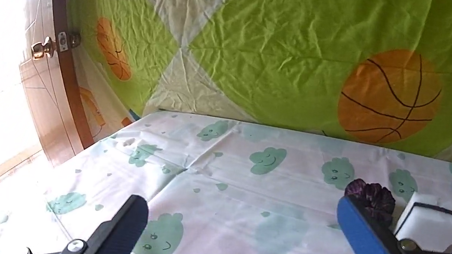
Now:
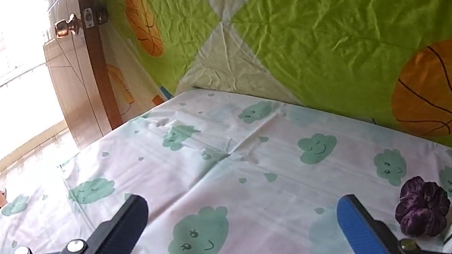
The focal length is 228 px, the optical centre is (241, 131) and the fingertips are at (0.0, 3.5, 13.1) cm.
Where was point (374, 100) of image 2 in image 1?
[321, 114]
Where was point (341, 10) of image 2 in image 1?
[285, 33]
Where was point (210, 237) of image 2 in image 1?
[167, 238]
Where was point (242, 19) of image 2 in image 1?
[199, 45]
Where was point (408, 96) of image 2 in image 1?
[353, 107]
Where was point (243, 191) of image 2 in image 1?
[197, 199]
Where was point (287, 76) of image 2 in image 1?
[239, 96]
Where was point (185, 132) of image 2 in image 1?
[148, 151]
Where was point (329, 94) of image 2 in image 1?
[279, 110]
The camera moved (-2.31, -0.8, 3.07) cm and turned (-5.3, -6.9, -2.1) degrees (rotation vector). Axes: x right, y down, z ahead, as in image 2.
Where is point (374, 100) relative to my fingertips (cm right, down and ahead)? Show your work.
Match in image 1: (321, 114)
Lens distortion: too large to triangulate
Depth by eye ≈ 26.1 cm
Right of the camera ≈ 17.5 cm
Down from the camera ≈ -4.1 cm
From the fingertips = (right, down, depth) − fingertips = (17.5, -4.1, 26.1) − (0.0, 3.5, 13.1) = (17.5, -7.6, 13.0) cm
Is that point where the fingertips would close? no
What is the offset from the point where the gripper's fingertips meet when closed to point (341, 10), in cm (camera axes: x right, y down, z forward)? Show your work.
Match in image 1: (285, 33)
Lens distortion: too large to triangulate
Depth by eye ≈ 21.5 cm
Right of the camera ≈ 11.4 cm
Down from the camera ≈ -13.8 cm
From the fingertips = (right, down, depth) − fingertips = (11.4, -13.8, 21.5) − (0.0, 3.5, 13.1) = (11.4, -17.3, 8.4) cm
Is that point where the fingertips would close? no
